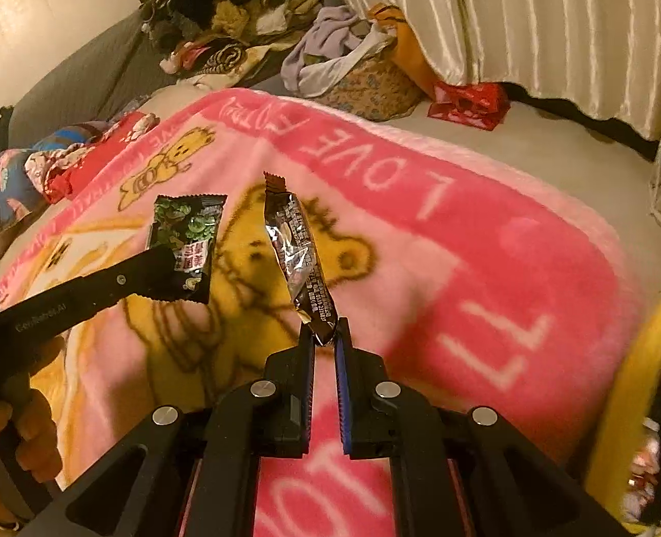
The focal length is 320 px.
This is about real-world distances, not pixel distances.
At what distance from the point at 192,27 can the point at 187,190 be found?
1401 millimetres

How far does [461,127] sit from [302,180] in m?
1.132

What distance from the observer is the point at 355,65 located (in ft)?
3.509

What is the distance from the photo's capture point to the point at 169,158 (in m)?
0.489

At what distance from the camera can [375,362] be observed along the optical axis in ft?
0.321

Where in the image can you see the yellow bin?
(634,375)

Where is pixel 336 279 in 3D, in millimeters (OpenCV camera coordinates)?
(4, 7, 213)

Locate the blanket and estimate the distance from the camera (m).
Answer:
(480, 242), 0.190 m

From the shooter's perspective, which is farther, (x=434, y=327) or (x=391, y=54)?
(x=391, y=54)

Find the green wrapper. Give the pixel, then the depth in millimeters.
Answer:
(186,242), 181 millimeters

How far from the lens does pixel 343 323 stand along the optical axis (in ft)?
0.387

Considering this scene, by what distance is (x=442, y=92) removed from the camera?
113.8 centimetres

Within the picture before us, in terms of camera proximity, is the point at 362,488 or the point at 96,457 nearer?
the point at 362,488

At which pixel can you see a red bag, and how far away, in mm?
(470,103), 1088 mm

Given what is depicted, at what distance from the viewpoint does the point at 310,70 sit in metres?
1.154

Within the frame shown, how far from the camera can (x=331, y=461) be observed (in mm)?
140

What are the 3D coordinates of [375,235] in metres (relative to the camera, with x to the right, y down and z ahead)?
(0.033, -0.024, 0.229)

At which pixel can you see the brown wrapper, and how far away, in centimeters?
[298, 257], 12.1 centimeters

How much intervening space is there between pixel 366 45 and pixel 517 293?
4.150ft

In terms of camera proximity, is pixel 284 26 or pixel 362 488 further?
pixel 284 26

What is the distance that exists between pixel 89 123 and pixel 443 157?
1.628 m

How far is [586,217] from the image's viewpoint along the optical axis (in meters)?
0.178
